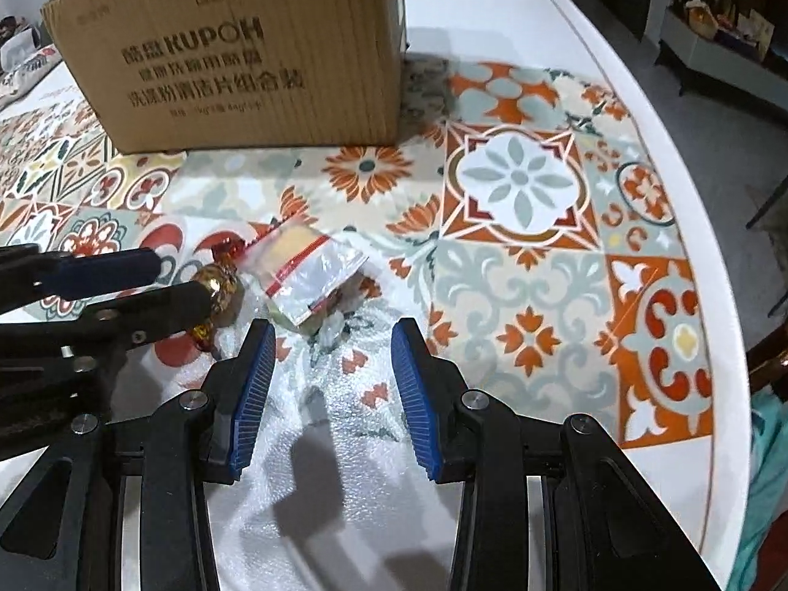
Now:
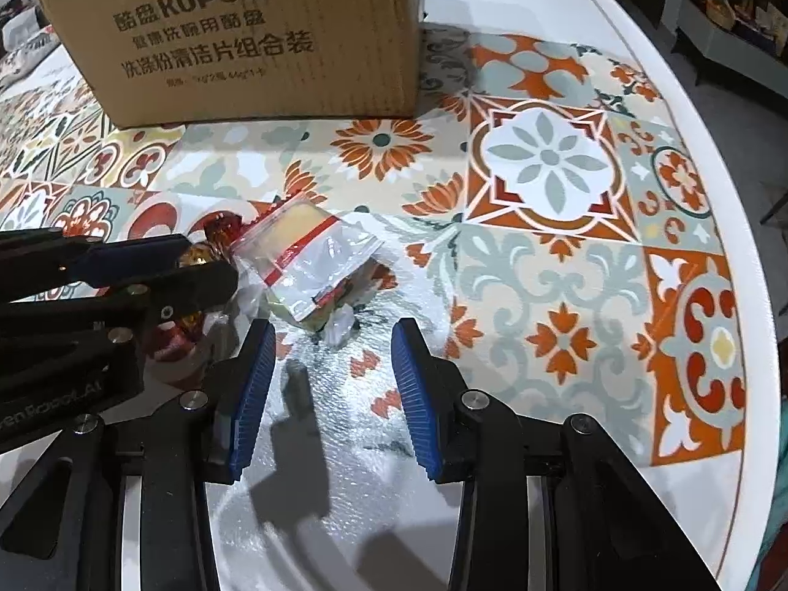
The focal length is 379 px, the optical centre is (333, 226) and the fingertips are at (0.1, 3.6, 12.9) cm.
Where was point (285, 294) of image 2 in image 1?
[284, 303]
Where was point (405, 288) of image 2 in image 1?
[389, 296]
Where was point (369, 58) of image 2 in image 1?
[355, 94]
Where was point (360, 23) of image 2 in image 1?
[347, 63]
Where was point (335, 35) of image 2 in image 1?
[324, 74]
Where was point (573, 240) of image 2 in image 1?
[538, 251]
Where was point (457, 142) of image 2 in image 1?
[434, 167]
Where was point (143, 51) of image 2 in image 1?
[148, 83]
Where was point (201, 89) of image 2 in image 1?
[201, 119]
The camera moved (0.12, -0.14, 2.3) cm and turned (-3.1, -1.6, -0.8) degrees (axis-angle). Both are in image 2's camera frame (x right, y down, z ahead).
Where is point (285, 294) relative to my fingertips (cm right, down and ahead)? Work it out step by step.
Same point in image 1: (284, 303)
Lens distortion: small
With the camera's turn undone = (284, 303) rotated by (3.1, 1.6, 0.8) degrees = (294, 281)
Shift in y = 281 − 294 = -13 px
Pixels from centre = 281 − 226 = 55 px
Depth = (focal length × move down − pixels from centre × move ahead) / shift = (379 × (-0.14) − 55 × 2.3) / (-13) = (-53.06 − 126.5) / (-13) = -179.56 / (-13) = 13.8 cm
Right of the camera = (x − centre x) × depth / focal length = (285 − 333) × 13.8 / 379 = -1.7 cm
Down from the camera = (y − centre y) × depth / focal length = (294 − 226) × 13.8 / 379 = 2.5 cm
Offset = (right, down, depth) − fingertips = (-1.7, 2.5, 13.8) − (0.1, 3.6, 12.9) = (-1.8, -1.1, 0.9) cm
If I closed now, would that point be between the fingertips? maybe
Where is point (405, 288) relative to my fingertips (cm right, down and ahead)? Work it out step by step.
Same point in image 1: (389, 296)
Lens distortion: small
With the camera's turn undone = (389, 296) rotated by (3.1, 1.6, 0.8) degrees = (399, 276)
Shift in y = 276 − 288 = -12 px
Pixels from centre = 276 − 226 = 50 px
Depth = (focal length × move down − pixels from centre × move ahead) / shift = (379 × (-0.14) − 50 × 2.3) / (-12) = (-53.06 − 115) / (-12) = -168.06 / (-12) = 14.0 cm
Right of the camera = (x − centre x) × depth / focal length = (405 − 333) × 14.0 / 379 = 2.7 cm
Down from the camera = (y − centre y) × depth / focal length = (288 − 226) × 14.0 / 379 = 2.3 cm
Offset = (right, down, depth) − fingertips = (2.7, 2.3, 14.0) − (0.1, 3.6, 12.9) = (2.6, -1.3, 1.1) cm
If I closed now, would that point be between the fingertips? maybe
